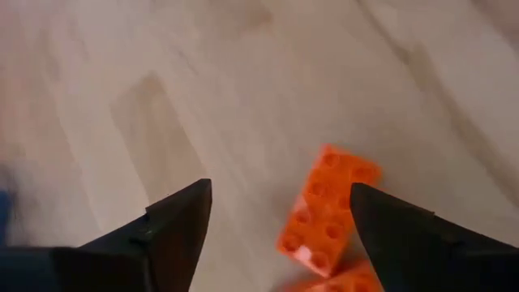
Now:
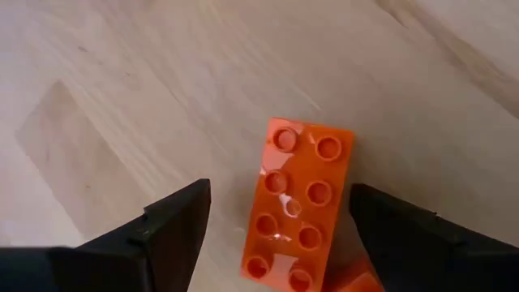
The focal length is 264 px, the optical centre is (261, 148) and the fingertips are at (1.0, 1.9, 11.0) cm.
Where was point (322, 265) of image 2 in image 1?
[337, 251]
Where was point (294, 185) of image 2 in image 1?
[329, 193]
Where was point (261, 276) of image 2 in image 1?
[293, 251]
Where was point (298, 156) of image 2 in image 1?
[338, 173]
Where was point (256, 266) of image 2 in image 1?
[290, 244]
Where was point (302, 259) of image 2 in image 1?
[324, 245]
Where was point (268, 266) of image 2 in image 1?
[299, 246]
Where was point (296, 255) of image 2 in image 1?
[321, 242]
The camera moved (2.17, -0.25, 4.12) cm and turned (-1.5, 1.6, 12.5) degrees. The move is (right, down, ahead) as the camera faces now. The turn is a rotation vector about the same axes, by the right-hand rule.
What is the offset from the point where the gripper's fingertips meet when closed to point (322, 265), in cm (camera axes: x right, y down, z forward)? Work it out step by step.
In image 1: (337, 251)
Lens distortion: small
Corrected for the turn = (337, 251) rotated by (1.5, -1.6, -12.5) degrees = (348, 225)
Shift in y = 225 - 265 = -40 px
Pixels from centre = 225 - 148 = 77 px
Depth = (focal length * move down - pixels from centre * move ahead) / shift = (264 * (-0.25) - 77 * 4.12) / (-40) = (-66 - 317.24) / (-40) = -383.24 / (-40) = 9.6 cm
Right of the camera = (x - centre x) * depth / focal length = (322 - 261) * 9.6 / 264 = 2.2 cm
Down from the camera = (y - centre y) * depth / focal length = (265 - 148) * 9.6 / 264 = 4.3 cm
From the fingertips = (right, down, depth) - fingertips = (2.2, 4.3, 9.6) - (1.0, 1.9, 11.0) = (1.2, 2.4, -1.4) cm
If I closed now, would that point be between the fingertips? maybe
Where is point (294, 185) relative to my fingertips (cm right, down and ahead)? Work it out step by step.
In image 1: (329, 193)
Lens distortion: small
Corrected for the turn = (329, 193) rotated by (1.5, -1.6, -12.5) degrees = (328, 171)
Shift in x = 328 - 294 = 34 px
Pixels from centre = 328 - 261 = 67 px
Depth = (focal length * move right - pixels from centre * move ahead) / shift = (264 * 2.17 - 67 * 4.12) / 34 = (572.88 - 276.04) / 34 = 296.84 / 34 = 8.7 cm
Right of the camera = (x - centre x) * depth / focal length = (294 - 261) * 8.7 / 264 = 1.1 cm
Down from the camera = (y - centre y) * depth / focal length = (185 - 148) * 8.7 / 264 = 1.2 cm
From the fingertips = (right, down, depth) - fingertips = (1.1, 1.2, 8.7) - (1.0, 1.9, 11.0) = (0.1, -0.7, -2.3) cm
If I closed now, would that point be between the fingertips? maybe
